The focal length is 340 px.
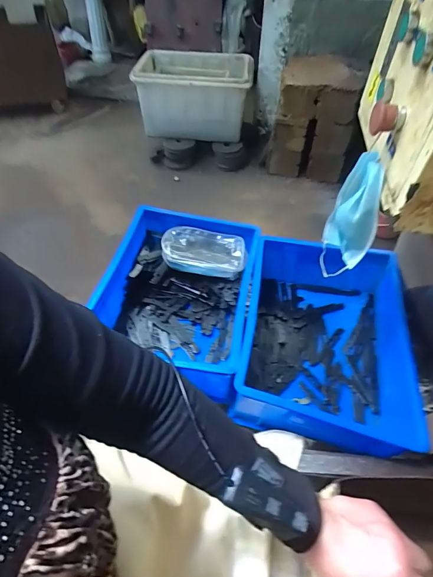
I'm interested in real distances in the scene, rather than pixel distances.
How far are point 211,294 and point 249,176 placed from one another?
153.0cm

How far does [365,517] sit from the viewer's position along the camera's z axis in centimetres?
34.9

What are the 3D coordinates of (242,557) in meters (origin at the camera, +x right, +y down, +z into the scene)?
(0.036, 0.372, 0.473)

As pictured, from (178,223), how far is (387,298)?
19.87 inches

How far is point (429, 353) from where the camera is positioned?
24.73 inches

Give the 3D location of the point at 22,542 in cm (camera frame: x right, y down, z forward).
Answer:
(-11.4, 14.8, 20.0)

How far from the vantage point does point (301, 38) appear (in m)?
1.899

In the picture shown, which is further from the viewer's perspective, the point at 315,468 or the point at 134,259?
the point at 134,259

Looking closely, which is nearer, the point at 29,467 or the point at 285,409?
the point at 29,467

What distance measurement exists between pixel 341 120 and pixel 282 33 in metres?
0.592

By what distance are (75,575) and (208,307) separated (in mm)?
604

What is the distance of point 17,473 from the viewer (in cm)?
21.1

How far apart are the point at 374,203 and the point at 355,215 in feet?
0.096

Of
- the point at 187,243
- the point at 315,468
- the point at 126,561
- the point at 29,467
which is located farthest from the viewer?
the point at 187,243

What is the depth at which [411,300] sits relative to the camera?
2.203 ft

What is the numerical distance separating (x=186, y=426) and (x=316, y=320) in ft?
1.818

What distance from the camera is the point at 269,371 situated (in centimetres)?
70.5

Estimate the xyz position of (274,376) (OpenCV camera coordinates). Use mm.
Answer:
(119, 180, 698)

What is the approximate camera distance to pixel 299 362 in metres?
0.726

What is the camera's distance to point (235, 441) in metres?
0.335

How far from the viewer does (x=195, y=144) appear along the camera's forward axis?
207.2 cm

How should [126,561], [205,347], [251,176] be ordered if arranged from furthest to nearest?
[251,176] → [205,347] → [126,561]

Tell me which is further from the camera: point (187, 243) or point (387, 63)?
point (187, 243)
